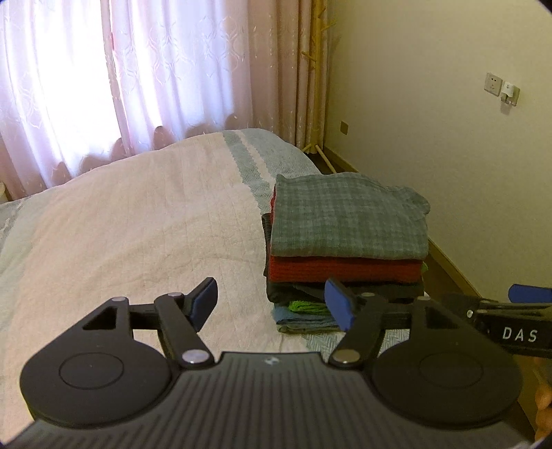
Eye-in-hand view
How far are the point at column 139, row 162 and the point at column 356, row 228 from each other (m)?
0.990
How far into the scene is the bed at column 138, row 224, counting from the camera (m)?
0.759
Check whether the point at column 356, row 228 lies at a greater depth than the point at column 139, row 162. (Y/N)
N
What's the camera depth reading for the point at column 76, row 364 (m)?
0.049
